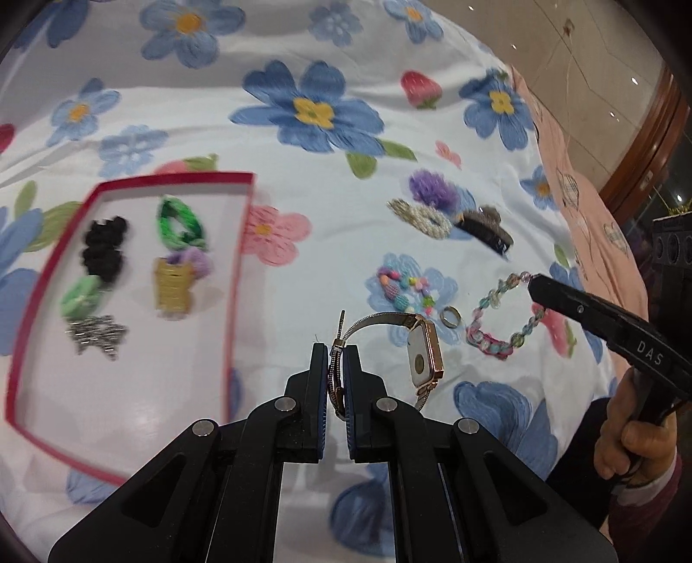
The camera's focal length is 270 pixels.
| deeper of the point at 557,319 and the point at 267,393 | the point at 557,319 |
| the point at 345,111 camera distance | 0.43 m |
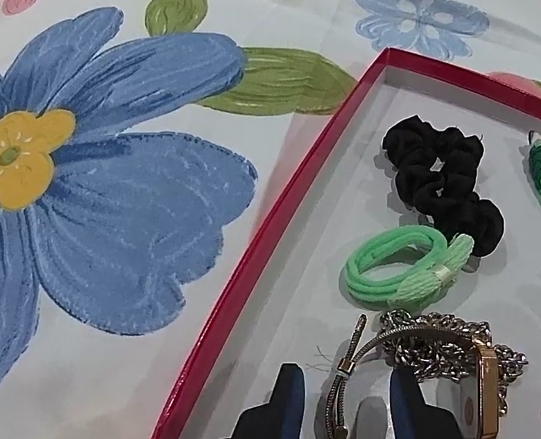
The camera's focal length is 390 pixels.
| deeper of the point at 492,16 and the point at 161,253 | the point at 492,16 |
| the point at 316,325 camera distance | 0.14 m |
